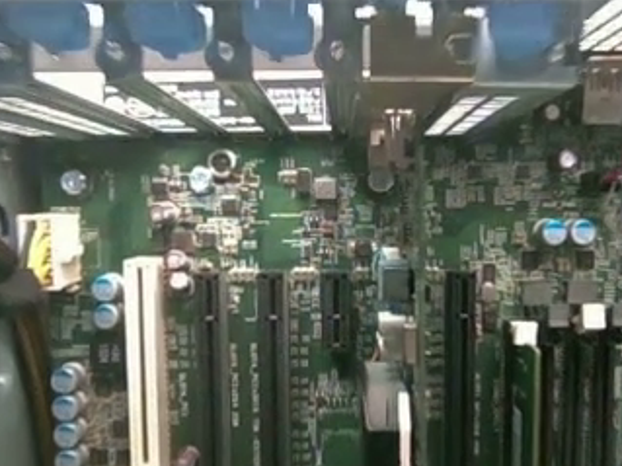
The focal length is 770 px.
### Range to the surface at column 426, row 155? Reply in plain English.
Approximately 10.0 in.

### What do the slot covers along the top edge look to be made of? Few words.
Shiny bare metal

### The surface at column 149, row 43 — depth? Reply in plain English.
It's 5.4 in away.

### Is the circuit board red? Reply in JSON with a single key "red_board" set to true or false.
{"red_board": false}

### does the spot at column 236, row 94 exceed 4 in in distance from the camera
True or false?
True.

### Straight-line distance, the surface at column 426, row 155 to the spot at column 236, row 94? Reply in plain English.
Straight line: 4.1 in.

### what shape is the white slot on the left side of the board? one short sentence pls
It's a long, narrow, straight bar.

